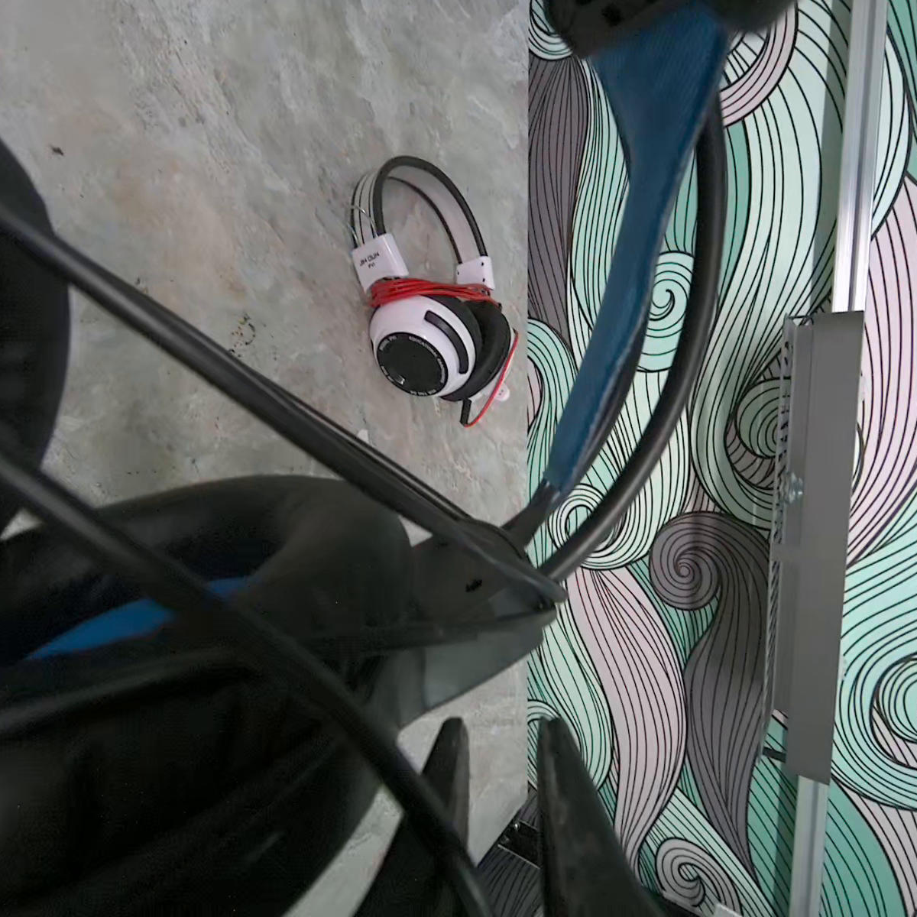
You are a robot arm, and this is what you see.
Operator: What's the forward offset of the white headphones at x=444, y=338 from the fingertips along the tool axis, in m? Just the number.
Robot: 0.376
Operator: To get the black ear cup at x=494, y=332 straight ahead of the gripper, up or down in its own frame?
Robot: down
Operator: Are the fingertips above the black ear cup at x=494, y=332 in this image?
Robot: no
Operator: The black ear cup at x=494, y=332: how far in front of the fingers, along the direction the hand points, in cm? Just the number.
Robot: 43.9
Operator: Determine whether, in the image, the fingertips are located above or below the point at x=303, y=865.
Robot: above
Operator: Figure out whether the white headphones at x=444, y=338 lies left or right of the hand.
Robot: left
